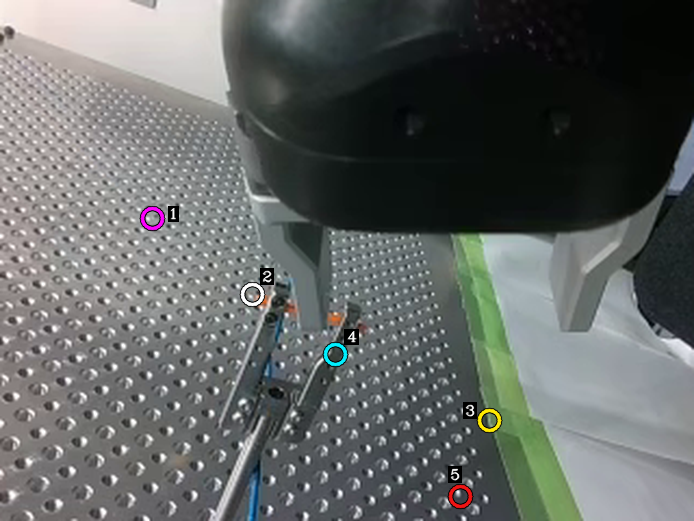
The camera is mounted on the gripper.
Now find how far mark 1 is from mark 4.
Taking depth into account, mark 4 and mark 1 are 367 millimetres apart.

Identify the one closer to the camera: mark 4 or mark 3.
Of mark 4 and mark 3, the shallower in depth is mark 4.

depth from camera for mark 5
The distance between the camera and mark 5 comes out to 408 millimetres.

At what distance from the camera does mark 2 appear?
The distance from the camera to mark 2 is 516 millimetres.

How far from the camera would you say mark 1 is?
Seen from the camera, mark 1 lies at a depth of 557 millimetres.

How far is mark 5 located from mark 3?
A string stretched from mark 5 to mark 3 would measure 89 millimetres.

